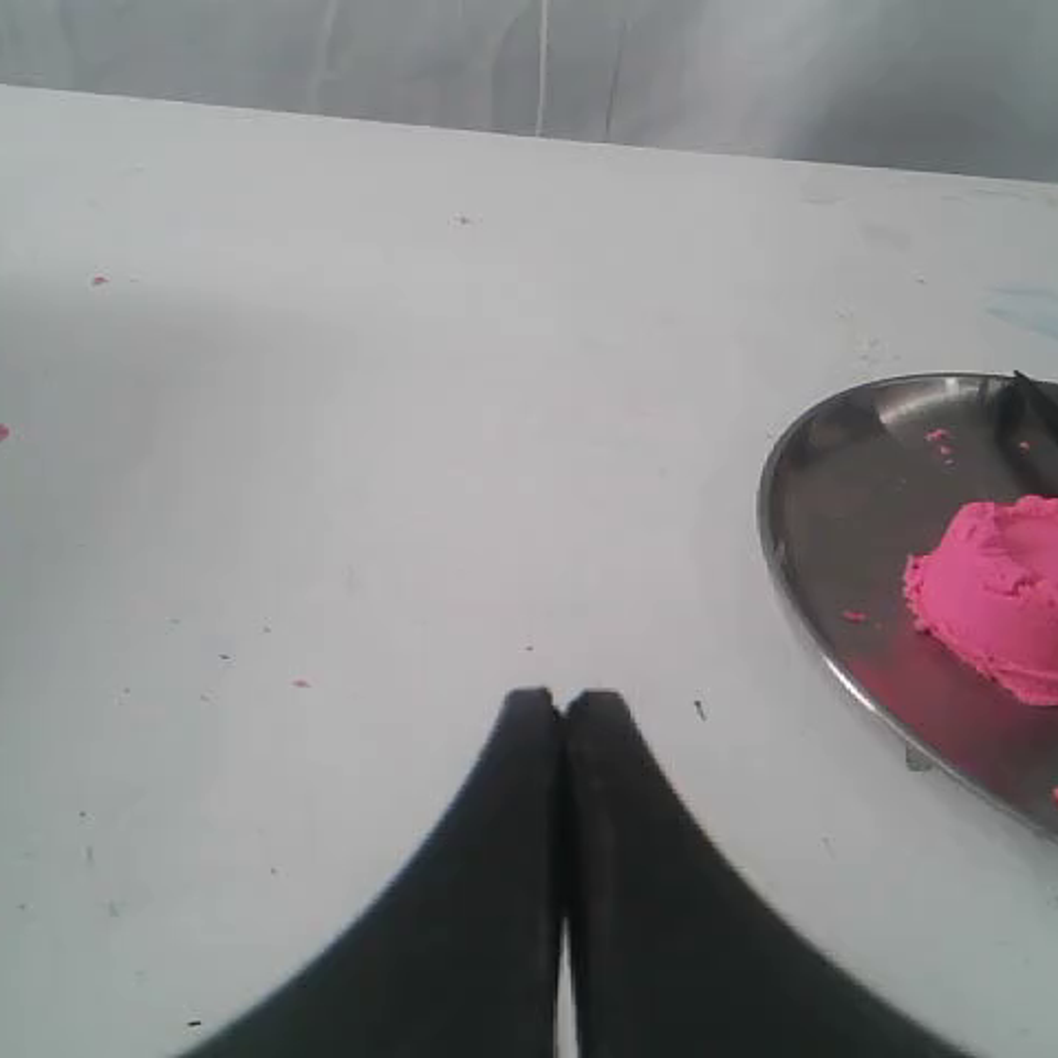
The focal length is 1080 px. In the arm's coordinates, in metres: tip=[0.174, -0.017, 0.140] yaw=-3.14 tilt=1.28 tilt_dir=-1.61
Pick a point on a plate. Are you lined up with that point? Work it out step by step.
Plate: at (818, 594)
Spot straight below the gripper: below the image
Error right in the image ≈ 0.112 m
Error up in the image ≈ 0.196 m
Image right, in the arm's axes = (cos(yaw), sin(yaw)) = (cos(-3.14), sin(-3.14)) = (-1.000, -0.002)
Image up, in the arm's axes = (-sin(yaw), cos(yaw)) = (0.002, -1.000)
Move = error right × image right + error up × image up = 0.112 × (-1.000, -0.002) + 0.196 × (0.002, -1.000) = (-0.112, -0.196) m
Goal = tip + move = (0.174, -0.017) + (-0.112, -0.196) = (0.062, -0.213) m
Distance to move = √((-0.112)² + (-0.196)²) = 0.226 m
Lined up (within 0.02 m)? 0.226 ≥ 0.02, so no
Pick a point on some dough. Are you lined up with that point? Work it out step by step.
Dough: at (1030, 598)
Spot straight below the gripper: below the image
Error right in the image ≈ 0.162 m
Error up in the image ≈ 0.168 m
Image right, in the arm's axes = (cos(yaw), sin(yaw)) = (cos(-3.14), sin(-3.14)) = (-1.000, -0.002)
Image up, in the arm's axes = (-sin(yaw), cos(yaw)) = (0.002, -1.000)
Move = error right × image right + error up × image up = 0.162 × (-1.000, -0.002) + 0.168 × (0.002, -1.000) = (-0.162, -0.168) m
Goal = tip + move = (0.174, -0.017) + (-0.162, -0.168) = (0.012, -0.185) m
Distance to move = √((-0.162)² + (-0.168)²) = 0.233 m
Lined up (within 0.02 m)? 0.233 ≥ 0.02, so no
